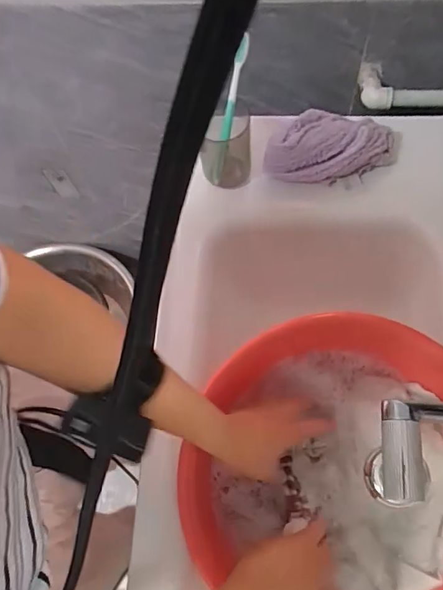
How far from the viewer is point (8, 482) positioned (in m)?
0.30

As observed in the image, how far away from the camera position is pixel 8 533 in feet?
0.95

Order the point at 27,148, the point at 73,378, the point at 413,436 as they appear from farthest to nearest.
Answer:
the point at 27,148
the point at 73,378
the point at 413,436

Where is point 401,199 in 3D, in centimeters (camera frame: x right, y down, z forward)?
(27.8, -14.5, 66.7)

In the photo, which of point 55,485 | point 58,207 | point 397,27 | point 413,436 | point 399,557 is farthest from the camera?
point 58,207

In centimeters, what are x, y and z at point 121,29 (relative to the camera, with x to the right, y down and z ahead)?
(-17.6, -47.3, 82.6)

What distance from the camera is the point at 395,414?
303 millimetres

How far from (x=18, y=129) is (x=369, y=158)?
80.4 centimetres

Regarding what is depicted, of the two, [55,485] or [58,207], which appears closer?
[55,485]

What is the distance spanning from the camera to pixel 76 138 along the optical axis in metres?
1.06

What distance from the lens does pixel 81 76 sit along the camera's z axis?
2.986 ft

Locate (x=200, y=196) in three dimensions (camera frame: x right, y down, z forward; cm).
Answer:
(-3.0, -14.4, 65.8)

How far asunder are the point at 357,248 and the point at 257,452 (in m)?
0.35

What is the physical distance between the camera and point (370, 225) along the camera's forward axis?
637 millimetres

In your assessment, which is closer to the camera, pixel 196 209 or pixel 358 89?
pixel 196 209

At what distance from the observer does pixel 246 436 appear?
44.1 centimetres

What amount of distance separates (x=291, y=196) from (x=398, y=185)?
0.572 ft

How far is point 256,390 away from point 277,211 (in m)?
0.27

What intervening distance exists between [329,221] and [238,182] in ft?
0.49

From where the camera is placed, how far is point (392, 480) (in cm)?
29.9

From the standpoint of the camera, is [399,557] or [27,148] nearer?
[399,557]

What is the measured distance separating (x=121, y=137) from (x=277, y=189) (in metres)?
0.54

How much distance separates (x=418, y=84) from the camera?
2.758ft
